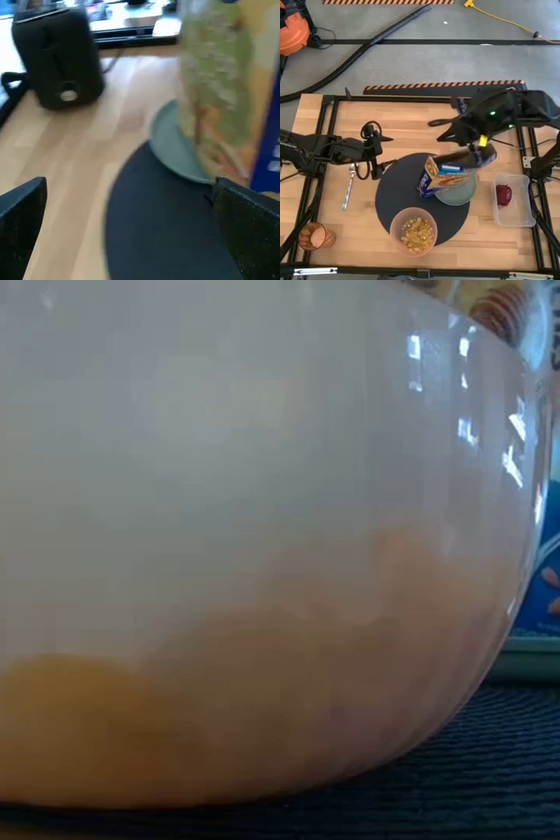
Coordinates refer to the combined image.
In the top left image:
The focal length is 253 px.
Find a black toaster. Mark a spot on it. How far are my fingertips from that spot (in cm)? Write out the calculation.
Where the fingertips would meet: pixel (126, 186), depth ≈ 11.0 cm
Black toaster: pixel (57, 57), depth ≈ 41.5 cm
Ahead = object depth − fingertip depth = 41.5 − 11.0 = 30.5 cm
Right of the fingertips ≈ -8.4 cm
Down from the fingertips ≈ -15.9 cm
Distance = √(ahead² + right² + down²) = √(30.5² + (-8.4)² + (-15.9)²) = 35.4 cm
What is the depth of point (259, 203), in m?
0.078
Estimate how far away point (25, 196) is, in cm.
8.5
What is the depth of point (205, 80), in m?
0.243
